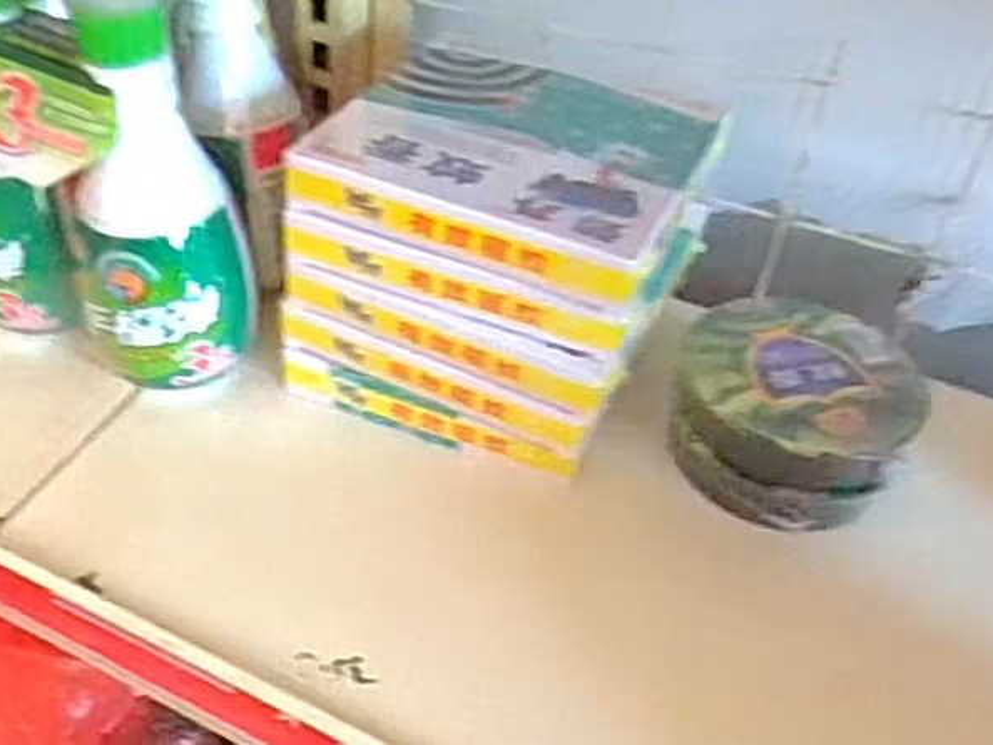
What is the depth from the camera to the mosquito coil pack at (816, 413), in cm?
41.4
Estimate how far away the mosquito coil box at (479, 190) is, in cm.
40.2
